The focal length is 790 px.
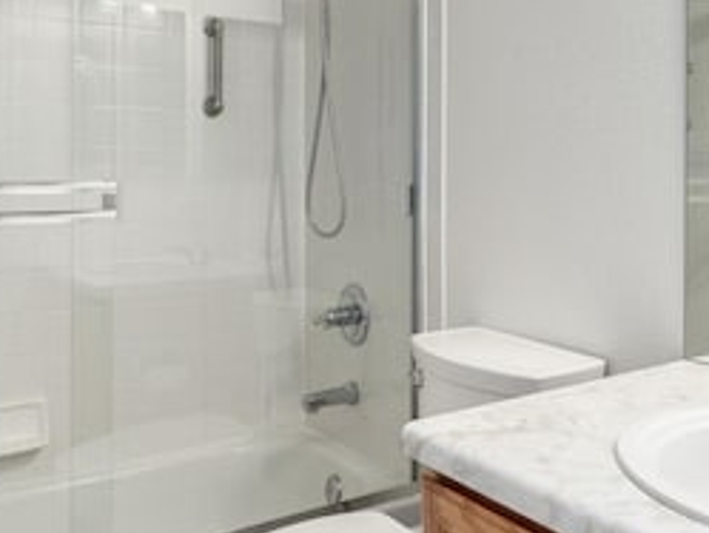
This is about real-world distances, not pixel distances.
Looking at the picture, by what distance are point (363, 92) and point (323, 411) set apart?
89cm

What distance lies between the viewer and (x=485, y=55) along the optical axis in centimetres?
179

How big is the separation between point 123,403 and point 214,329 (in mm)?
281

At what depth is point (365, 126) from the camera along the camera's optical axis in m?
2.21

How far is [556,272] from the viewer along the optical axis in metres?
1.63

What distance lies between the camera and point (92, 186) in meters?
2.17

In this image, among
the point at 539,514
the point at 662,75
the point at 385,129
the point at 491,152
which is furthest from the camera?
the point at 385,129

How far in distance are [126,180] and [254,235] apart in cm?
38

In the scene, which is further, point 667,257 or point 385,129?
point 385,129

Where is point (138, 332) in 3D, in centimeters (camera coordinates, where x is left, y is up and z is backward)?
(54, -15, -227)

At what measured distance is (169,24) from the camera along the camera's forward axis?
217 cm

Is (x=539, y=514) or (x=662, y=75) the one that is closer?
(x=539, y=514)

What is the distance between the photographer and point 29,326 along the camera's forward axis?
225 cm

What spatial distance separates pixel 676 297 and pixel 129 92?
58.5 inches

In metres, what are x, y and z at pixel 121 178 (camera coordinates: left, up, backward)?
(0.58, 0.24, -2.19)

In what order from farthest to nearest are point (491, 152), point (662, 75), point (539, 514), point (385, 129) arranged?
point (385, 129) → point (491, 152) → point (662, 75) → point (539, 514)

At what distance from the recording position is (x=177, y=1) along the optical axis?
7.03ft

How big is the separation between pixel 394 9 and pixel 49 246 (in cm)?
107

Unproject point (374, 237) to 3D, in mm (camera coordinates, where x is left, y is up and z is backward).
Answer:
(-68, 88, -2227)

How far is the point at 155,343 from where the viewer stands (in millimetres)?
2279

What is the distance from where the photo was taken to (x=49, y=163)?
2.18 metres

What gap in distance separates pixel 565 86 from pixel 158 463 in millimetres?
1411
